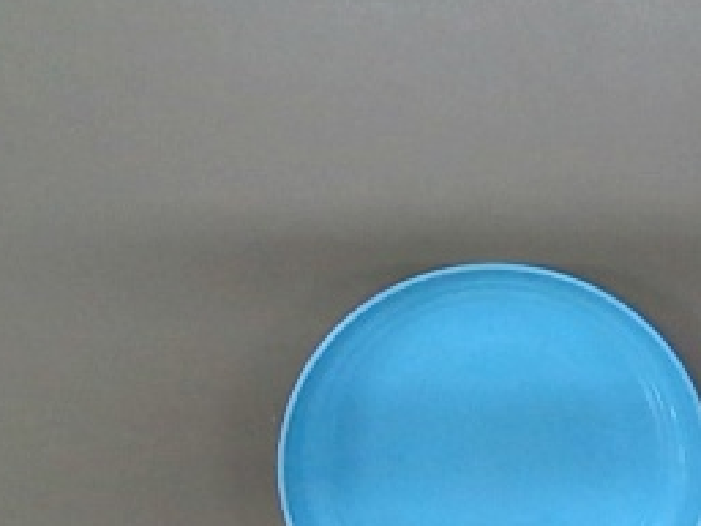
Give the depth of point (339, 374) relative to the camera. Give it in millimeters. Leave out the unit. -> 495
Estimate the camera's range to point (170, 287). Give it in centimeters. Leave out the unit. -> 50.8
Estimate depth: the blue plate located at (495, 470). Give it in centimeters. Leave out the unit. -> 49.9
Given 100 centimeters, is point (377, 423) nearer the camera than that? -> yes
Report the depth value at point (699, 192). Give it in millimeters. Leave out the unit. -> 463
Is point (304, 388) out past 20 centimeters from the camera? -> yes
